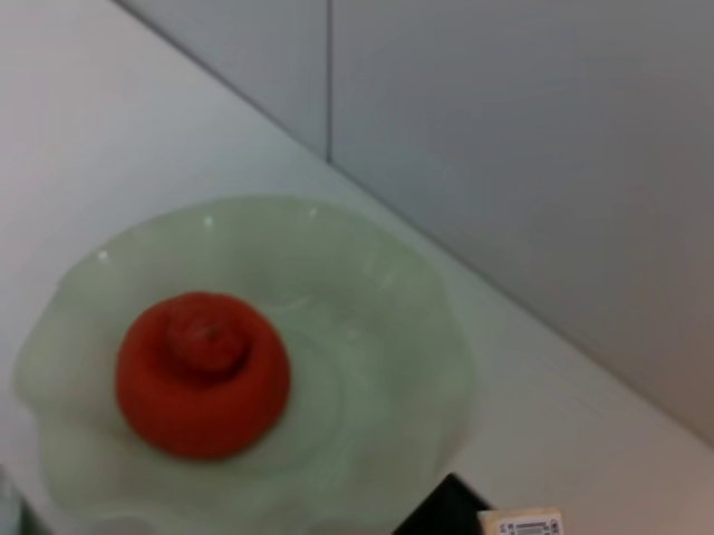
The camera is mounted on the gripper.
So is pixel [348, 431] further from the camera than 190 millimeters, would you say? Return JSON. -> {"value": true}
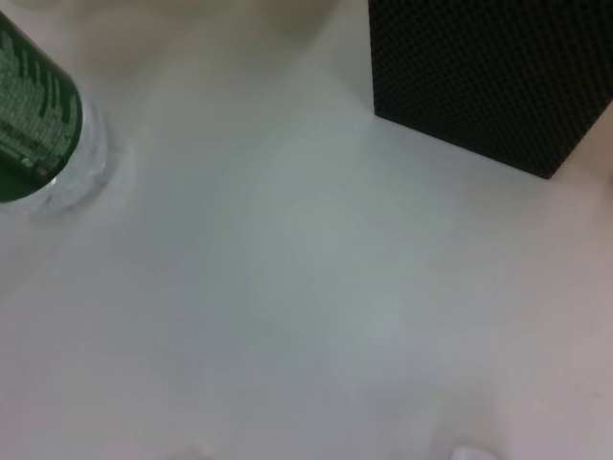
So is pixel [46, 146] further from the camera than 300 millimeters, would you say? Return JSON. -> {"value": false}
